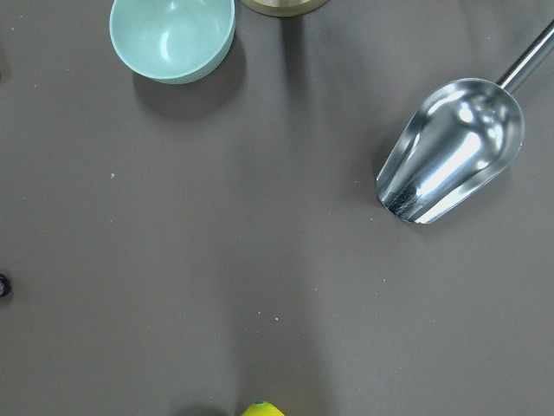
What's the distance from my viewpoint to the metal scoop at (x=450, y=152), in cm?
38.7 centimeters
I want to know how far point (x=211, y=77) is from the camera. (Unit: cm)
45.7 centimeters
Need depth of point (x=502, y=309) from the camera. (Unit: cm)
38.9 centimeters
